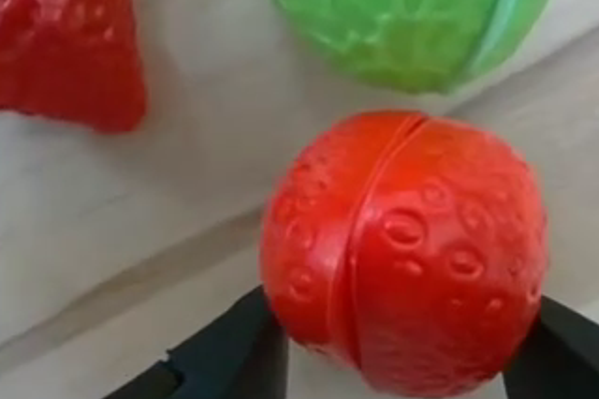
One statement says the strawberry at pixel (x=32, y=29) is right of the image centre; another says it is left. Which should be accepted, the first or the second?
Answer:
The second
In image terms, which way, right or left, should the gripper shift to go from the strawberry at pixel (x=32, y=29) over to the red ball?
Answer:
Right
